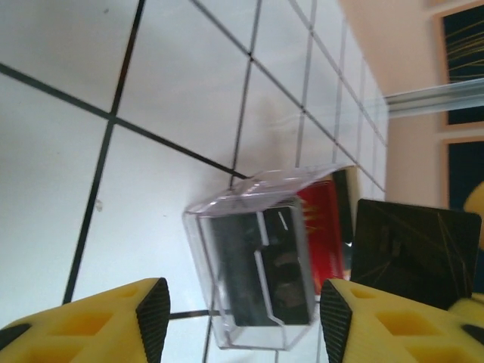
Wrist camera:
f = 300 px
Aligning the TCP with the red credit card at (318, 197) requires a shift to the right.
Along where the gripper points, the separation between its tips and the red credit card at (318, 197) is 12 cm.
